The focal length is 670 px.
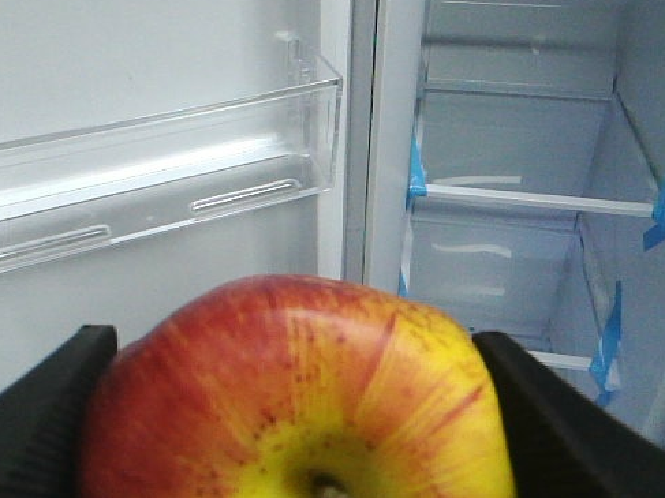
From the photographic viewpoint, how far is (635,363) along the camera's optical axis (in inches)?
34.23

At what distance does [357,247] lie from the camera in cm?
65.7

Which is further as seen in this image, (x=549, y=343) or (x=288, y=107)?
(x=549, y=343)

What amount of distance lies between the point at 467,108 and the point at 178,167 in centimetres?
71.1

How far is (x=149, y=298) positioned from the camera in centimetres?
56.0

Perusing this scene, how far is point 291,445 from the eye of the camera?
94 millimetres

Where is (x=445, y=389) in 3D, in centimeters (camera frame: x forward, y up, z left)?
(9.3, -1.9, -1.5)

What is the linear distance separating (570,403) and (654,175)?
33.44 inches

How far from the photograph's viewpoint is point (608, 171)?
1034 mm

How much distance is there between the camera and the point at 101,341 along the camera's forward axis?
108 millimetres

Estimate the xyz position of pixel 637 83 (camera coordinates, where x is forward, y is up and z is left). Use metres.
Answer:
(0.946, 0.229, -0.418)

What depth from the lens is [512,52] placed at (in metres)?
1.036

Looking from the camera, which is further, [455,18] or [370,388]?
[455,18]

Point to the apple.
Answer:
(299, 422)

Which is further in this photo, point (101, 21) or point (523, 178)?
point (523, 178)

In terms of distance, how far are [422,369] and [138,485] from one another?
0.040 m

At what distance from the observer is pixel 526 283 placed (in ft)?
4.198

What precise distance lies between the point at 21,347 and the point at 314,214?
0.835 feet
